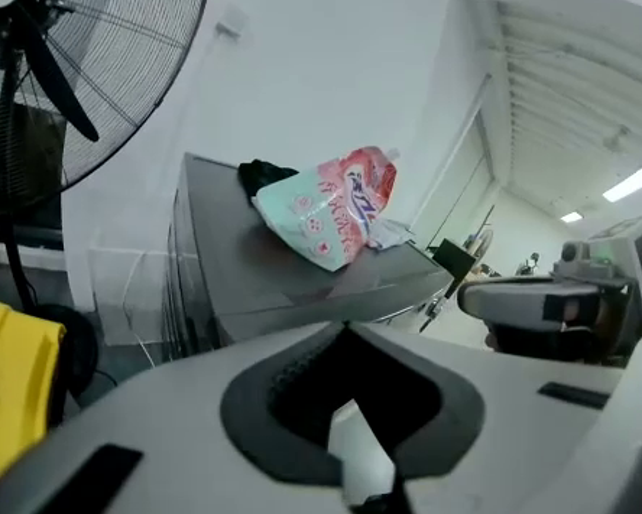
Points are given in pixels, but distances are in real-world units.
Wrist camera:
est. distance the spot at <417, 165> to the spot at <450, 227> - 102.6 inches
the spot at <417, 165> depth beyond the spot at <320, 303> - 48.9 inches
closest between the spot at <450, 227> and the spot at <269, 273> - The spot at <269, 273>
range to the spot at <291, 96> - 27.0 inches
the spot at <362, 85> camera range - 31.3 inches
the spot at <344, 215> depth - 12.1 inches
